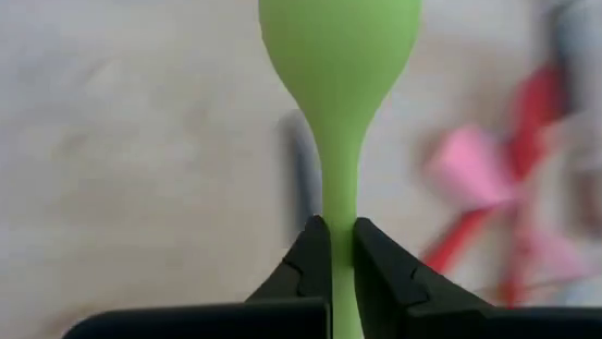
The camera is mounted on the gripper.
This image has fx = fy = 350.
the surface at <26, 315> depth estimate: 140 millimeters.
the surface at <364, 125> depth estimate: 99 millimeters.
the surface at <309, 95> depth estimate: 97 millimeters.
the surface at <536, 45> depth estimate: 289 millimeters.
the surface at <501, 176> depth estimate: 240 millimeters.
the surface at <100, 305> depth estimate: 150 millimeters.
